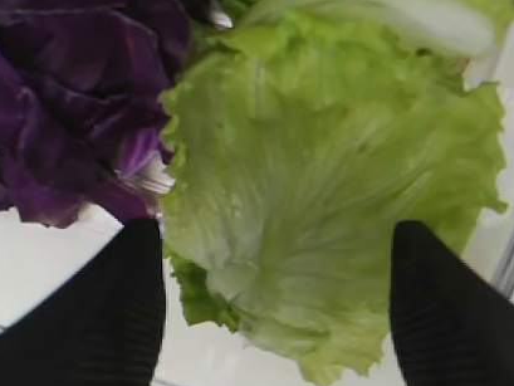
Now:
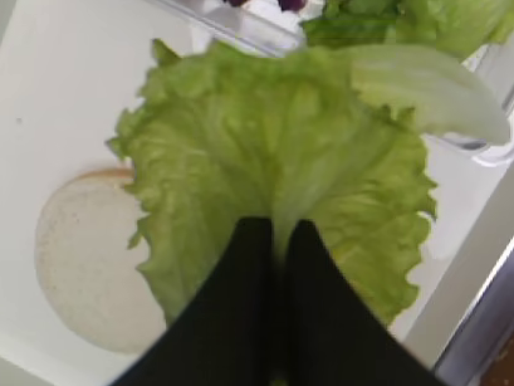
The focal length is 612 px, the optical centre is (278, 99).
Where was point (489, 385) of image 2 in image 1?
out of view
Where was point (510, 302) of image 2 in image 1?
out of view
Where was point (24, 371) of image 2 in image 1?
out of view
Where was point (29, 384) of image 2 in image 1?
out of view
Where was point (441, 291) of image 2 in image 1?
out of view
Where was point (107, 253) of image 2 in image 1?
out of view
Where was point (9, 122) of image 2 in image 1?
out of view
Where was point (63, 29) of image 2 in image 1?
out of view
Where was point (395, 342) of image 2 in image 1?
on the gripper
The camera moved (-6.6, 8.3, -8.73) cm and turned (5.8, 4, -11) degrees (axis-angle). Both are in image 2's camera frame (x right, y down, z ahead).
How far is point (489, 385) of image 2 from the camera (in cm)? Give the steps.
In image 1: out of view, so can't triangulate
Depth ≈ 24.5 cm
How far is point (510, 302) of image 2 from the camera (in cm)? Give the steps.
In image 1: out of view, so can't triangulate
Depth ≈ 26.2 cm
